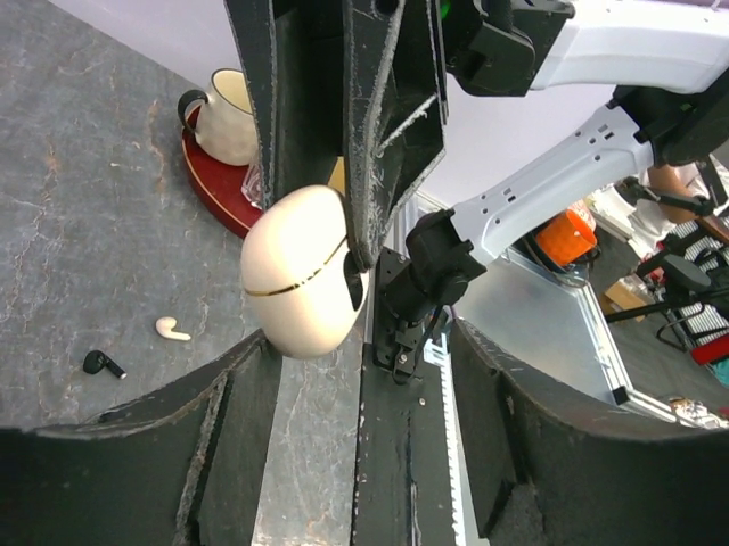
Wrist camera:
the spot at [422, 200] vs the spot at [455, 403] depth delta = 26.7 centimetres.
the spot at [711, 313] vs the spot at [682, 185] depth delta = 240.8 centimetres.
the spot at [586, 338] vs the spot at [228, 274] depth delta = 37.1 centimetres.
range the spot at [711, 313] to the spot at [422, 200] = 310.9 centimetres.
the spot at [163, 273] observed depth = 43.2 centimetres.
direct distance the spot at [586, 338]–the spot at [455, 403] = 43.2 centimetres.
